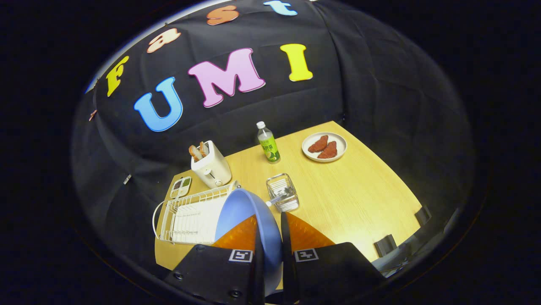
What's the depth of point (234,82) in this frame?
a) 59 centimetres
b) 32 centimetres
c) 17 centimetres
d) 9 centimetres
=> a
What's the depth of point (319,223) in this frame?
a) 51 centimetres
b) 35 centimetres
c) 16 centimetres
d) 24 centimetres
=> b
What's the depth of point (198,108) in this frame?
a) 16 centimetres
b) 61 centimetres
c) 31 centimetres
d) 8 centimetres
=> b
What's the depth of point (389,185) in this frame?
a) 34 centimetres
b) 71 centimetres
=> a
